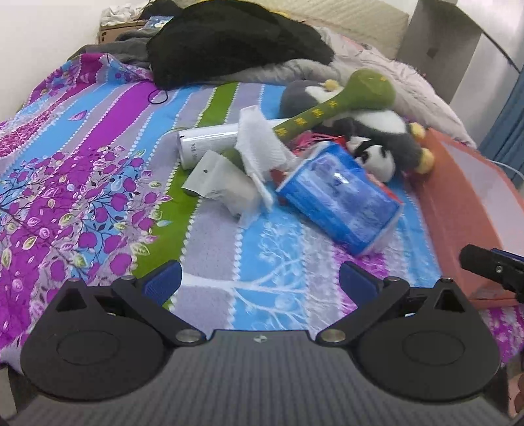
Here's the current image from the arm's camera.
### Cutting a strip off one side of this photo to lose the white can at (206, 144) but keep the green plush mallet at (337, 104), which side should I cut, left or right?
Left

### On a slide of this picture viewed from its reverse side, which way from the white can at (206, 144) is the grey-and-white plush penguin at (379, 131), left or right?
Left

